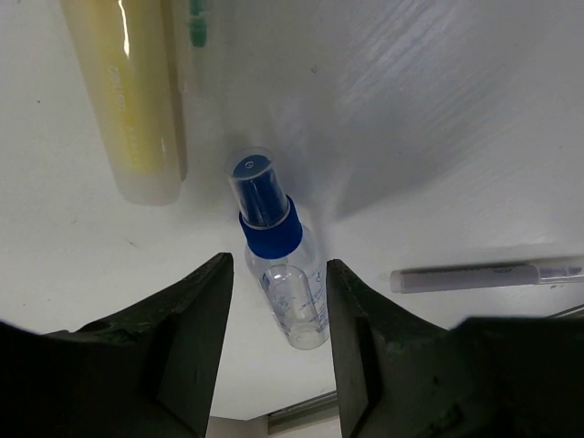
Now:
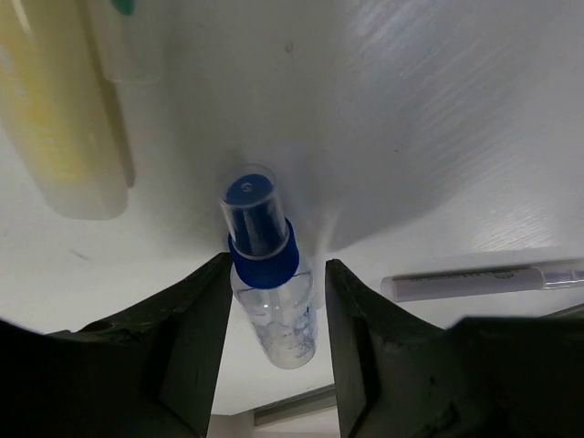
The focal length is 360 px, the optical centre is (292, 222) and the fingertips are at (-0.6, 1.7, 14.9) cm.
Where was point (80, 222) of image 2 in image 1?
[138, 210]
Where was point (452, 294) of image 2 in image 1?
[455, 286]
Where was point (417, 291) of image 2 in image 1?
[423, 283]
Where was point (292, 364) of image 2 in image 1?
[311, 342]
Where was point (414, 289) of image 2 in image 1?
[420, 282]
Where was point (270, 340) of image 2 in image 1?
[285, 314]
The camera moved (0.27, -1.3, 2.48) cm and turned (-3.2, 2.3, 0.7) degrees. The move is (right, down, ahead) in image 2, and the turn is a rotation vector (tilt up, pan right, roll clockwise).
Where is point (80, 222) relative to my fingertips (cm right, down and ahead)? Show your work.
Match in image 1: (138, 210)
Lens distortion: small
With the camera's turn undone = (138, 210) rotated by (3.2, -2.3, -0.7) degrees = (120, 191)
Shift in x = 120 − 80 = 40 px
Pixels from centre = 120 − 292 = -172 px
Depth = (focal length × move right − pixels from centre × move ahead) ÷ shift = (360 × 0.27 − (-172) × 2.48) ÷ 40 = (97.2 − (-426.56)) ÷ 40 = 523.76 ÷ 40 = 13.1 cm
Right of the camera = (x − centre x) × depth ÷ focal length = (80 − 292) × 13.1 ÷ 360 = -7.7 cm
Down from the camera = (y − centre y) × depth ÷ focal length = (222 − 222) × 13.1 ÷ 360 = 0.0 cm
Offset = (right, down, depth) − fingertips = (-7.7, 0.0, 13.1) − (-0.6, 1.7, 14.9) = (-7.1, -1.7, -1.8) cm
Would the fingertips close on that exact spot? no
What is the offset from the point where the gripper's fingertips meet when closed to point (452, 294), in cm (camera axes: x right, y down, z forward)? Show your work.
Match in image 1: (455, 286)
Lens distortion: small
With the camera's turn undone = (455, 286) rotated by (3.2, -2.3, -0.7) degrees = (437, 263)
Shift in y = 263 − 294 = -31 px
Pixels from centre = 263 − 222 = 41 px
Depth = (focal length × move down − pixels from centre × move ahead) ÷ shift = (360 × (-1.3) − 41 × 2.48) ÷ (-31) = (-468 − 101.68) ÷ (-31) = -569.68 ÷ (-31) = 18.4 cm
Right of the camera = (x − centre x) × depth ÷ focal length = (452 − 292) × 18.4 ÷ 360 = 8.2 cm
Down from the camera = (y − centre y) × depth ÷ focal length = (294 − 222) × 18.4 ÷ 360 = 3.7 cm
Offset = (right, down, depth) − fingertips = (8.2, 3.7, 18.4) − (-0.6, 1.7, 14.9) = (8.8, 2.0, 3.5) cm
Would the fingertips close on that exact spot? no
